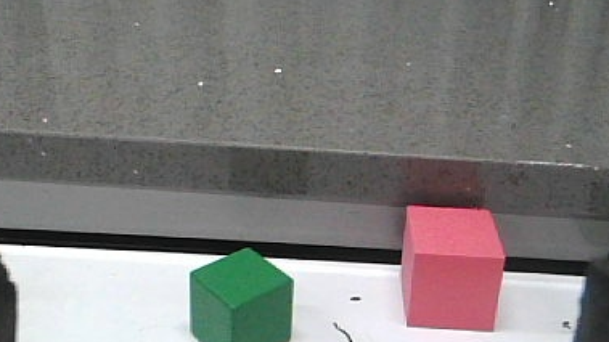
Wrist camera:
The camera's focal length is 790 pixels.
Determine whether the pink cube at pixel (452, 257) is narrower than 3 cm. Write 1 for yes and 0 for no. 0
